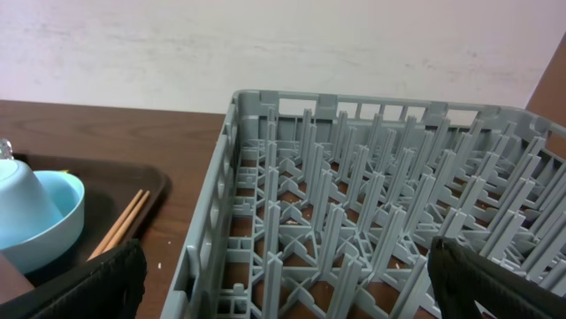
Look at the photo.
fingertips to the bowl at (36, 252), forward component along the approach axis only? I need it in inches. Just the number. 4.8
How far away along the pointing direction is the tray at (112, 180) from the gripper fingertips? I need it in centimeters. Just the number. 26.5
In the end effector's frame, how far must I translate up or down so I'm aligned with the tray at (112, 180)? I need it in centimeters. down: 11.6
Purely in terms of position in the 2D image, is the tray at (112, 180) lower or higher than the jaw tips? higher
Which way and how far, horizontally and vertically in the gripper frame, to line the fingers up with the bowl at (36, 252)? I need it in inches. left: 8.6, down: 4.3
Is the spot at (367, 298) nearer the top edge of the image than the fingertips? no
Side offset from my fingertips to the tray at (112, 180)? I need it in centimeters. left: 22.9
